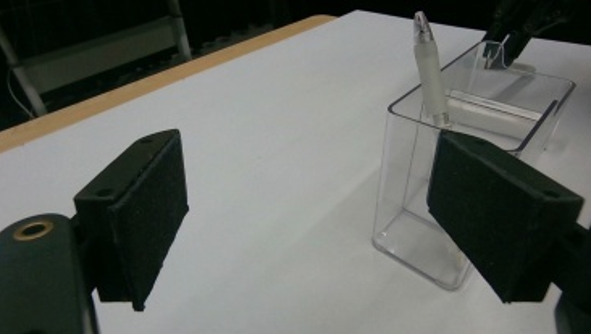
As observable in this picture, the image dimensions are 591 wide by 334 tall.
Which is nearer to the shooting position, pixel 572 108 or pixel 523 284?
pixel 523 284

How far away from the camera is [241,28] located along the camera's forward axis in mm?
2704

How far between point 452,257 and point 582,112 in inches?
10.07

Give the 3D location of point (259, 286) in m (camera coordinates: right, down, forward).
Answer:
(-0.023, 0.075, 0.219)

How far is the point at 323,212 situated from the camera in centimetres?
26.8

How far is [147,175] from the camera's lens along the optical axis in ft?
0.276

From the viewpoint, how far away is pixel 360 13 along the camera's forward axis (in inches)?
26.32

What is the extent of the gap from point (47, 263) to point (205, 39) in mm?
2744

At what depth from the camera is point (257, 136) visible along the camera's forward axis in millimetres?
355

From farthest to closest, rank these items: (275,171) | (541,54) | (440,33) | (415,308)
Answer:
(440,33) > (541,54) > (275,171) > (415,308)

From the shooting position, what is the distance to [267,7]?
9.089ft

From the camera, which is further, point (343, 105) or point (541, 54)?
point (541, 54)

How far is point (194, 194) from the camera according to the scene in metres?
0.291

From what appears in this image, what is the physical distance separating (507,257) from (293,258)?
165 mm

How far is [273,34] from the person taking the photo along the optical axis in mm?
661

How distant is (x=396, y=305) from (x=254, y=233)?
4.20 inches

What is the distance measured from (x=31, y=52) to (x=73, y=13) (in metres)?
0.314

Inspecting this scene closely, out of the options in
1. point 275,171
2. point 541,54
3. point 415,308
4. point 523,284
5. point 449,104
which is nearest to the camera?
point 523,284

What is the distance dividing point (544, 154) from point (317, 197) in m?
0.204

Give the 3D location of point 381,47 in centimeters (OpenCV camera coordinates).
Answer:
(12.8, -17.9, 52.8)

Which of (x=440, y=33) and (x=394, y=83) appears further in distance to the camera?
(x=440, y=33)

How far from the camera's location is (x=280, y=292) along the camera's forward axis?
0.706 feet

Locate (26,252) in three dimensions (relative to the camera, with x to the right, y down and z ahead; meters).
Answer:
(-0.049, 0.016, 0.062)
